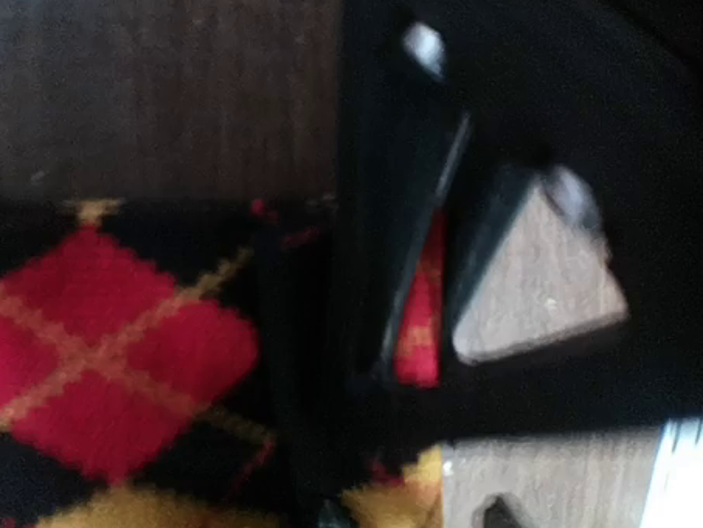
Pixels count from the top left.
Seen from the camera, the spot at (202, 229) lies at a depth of 0.080 m.
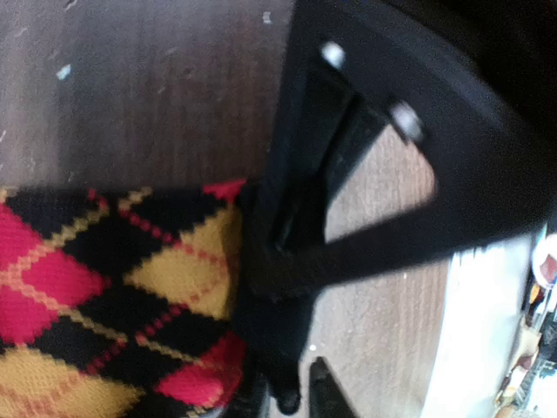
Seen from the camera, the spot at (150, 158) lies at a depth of 0.073 m.
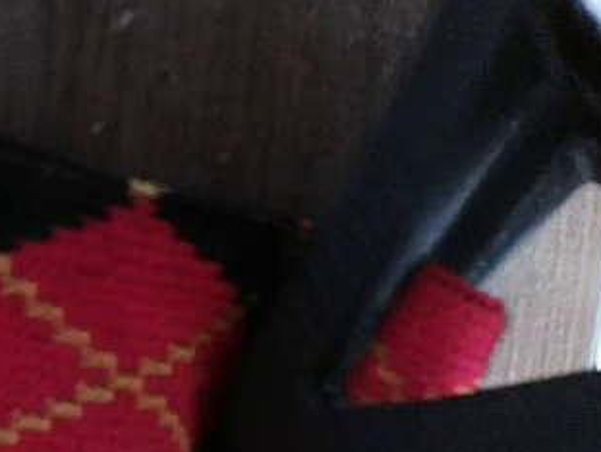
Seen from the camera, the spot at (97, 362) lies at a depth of 0.061 m.
